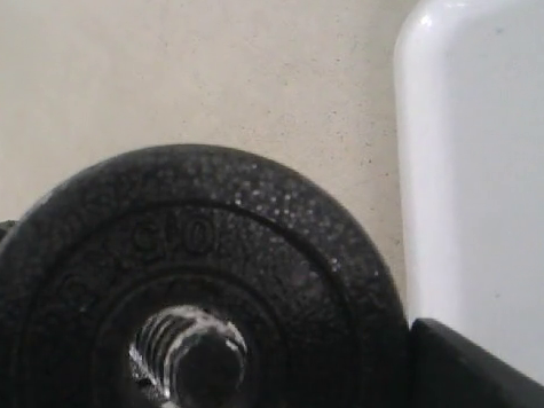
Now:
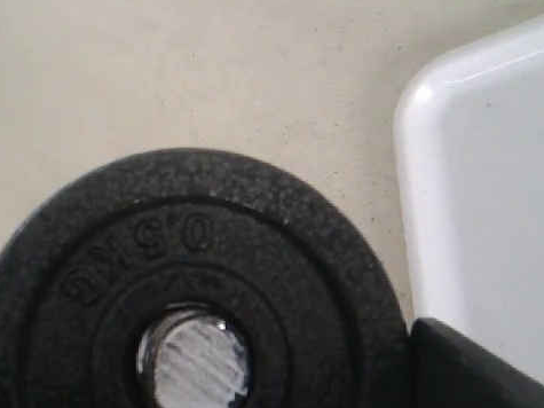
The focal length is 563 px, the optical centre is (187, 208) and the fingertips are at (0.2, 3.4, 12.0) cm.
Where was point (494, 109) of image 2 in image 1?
[502, 37]
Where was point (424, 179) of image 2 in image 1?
[422, 116]
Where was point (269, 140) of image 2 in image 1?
[269, 80]
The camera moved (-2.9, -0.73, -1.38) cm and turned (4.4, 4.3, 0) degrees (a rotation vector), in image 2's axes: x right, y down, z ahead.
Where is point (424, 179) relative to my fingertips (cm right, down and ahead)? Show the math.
Match in image 1: (422, 116)
Lens distortion: small
Without the rotation = (422, 116) rotated by (-4.4, -4.3, 0) degrees = (372, 162)
Disparity in x = 372 - 424 = -52 px
Pixels from centre = 372 - 187 = 185 px
Depth = (focal length · move right - pixels from centre · move ahead) / disparity = (563 · (-2.9) - 185 · (-1.38)) / (-52) = (-1632.7 - (-255.3)) / (-52) = -1377.4 / (-52) = 26.5 cm
Right of the camera = (x - centre x) · depth / focal length = (424 - 187) · 26.5 / 563 = 11.2 cm
Down from the camera = (y - centre y) · depth / focal length = (179 - 208) · 26.5 / 563 = -1.4 cm
From the fingertips = (right, down, depth) - fingertips = (11.2, -1.4, 26.5) - (0.2, 3.4, 12.0) = (11.0, -4.8, 14.5) cm
Would closing now pinch that exact spot? no
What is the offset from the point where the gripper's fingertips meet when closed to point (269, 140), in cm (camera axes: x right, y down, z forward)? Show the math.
Match in image 1: (269, 80)
Lens distortion: small
Without the rotation = (269, 80) rotated by (-4.4, -4.3, 0) degrees = (225, 126)
Disparity in x = 225 - 269 = -44 px
Pixels from centre = 225 - 187 = 38 px
Depth = (focal length · move right - pixels from centre · move ahead) / disparity = (563 · (-2.9) - 38 · (-1.38)) / (-44) = (-1632.7 - (-52.44)) / (-44) = -1580.26 / (-44) = 35.9 cm
Right of the camera = (x - centre x) · depth / focal length = (269 - 187) · 35.9 / 563 = 5.2 cm
Down from the camera = (y - centre y) · depth / focal length = (140 - 208) · 35.9 / 563 = -4.3 cm
From the fingertips = (right, down, depth) - fingertips = (5.2, -4.3, 35.9) - (0.2, 3.4, 12.0) = (5.0, -7.7, 23.9) cm
Would closing now pinch that exact spot? no
